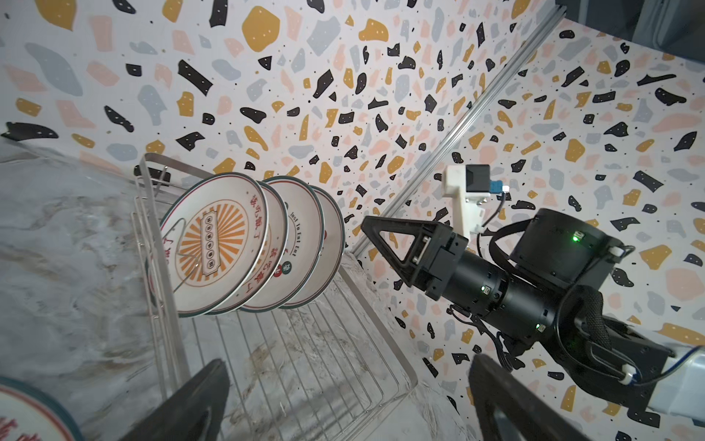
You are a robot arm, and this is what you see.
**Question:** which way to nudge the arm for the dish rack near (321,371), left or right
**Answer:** left

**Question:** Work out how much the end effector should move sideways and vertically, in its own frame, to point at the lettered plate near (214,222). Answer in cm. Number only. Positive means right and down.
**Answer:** [-17.4, 4.8]

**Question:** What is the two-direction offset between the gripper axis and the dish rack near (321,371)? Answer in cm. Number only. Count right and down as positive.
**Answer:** [-4.1, 29.1]

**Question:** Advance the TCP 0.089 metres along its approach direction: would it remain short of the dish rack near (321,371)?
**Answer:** yes

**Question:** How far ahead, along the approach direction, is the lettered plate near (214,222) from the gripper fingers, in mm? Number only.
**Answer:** 238

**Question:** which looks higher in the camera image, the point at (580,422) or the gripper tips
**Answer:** the gripper tips

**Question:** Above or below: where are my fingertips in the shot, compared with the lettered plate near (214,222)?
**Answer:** below

